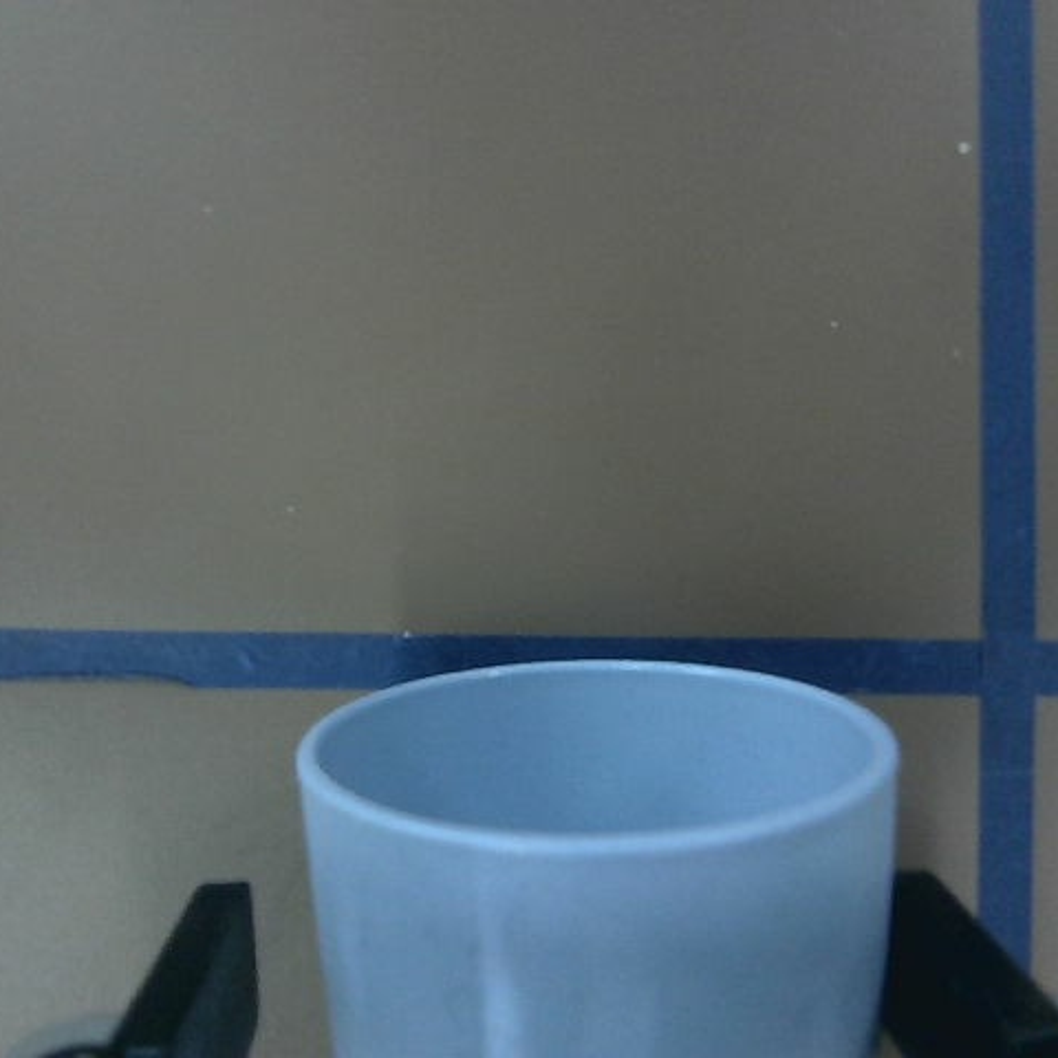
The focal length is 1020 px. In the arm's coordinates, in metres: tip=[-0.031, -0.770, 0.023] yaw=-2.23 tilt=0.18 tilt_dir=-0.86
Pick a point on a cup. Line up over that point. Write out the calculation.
Cup: pixel (574, 858)
Spot straight below the gripper: (559, 900)
Offset right in the image ≈ -0.003 m
Offset up in the image ≈ 0.019 m
Image right, in the arm's axes = (cos(yaw), sin(yaw)) = (cos(-2.23), sin(-2.23)) = (-0.612, -0.790)
Image up, in the arm's axes = (-sin(yaw), cos(yaw)) = (0.790, -0.612)
Move = offset right × image right + offset up × image up = -0.003 × (-0.612, -0.790) + 0.019 × (0.790, -0.612) = (0.017, -0.009) m
Target = tip + move = (-0.031, -0.770) + (0.017, -0.009) = (-0.014, -0.779) m
Length of the move = √(0.017² + (-0.009)²) = 0.019 m
Lined up already (within 0.02 m)? 0.019 < 0.02, so yes
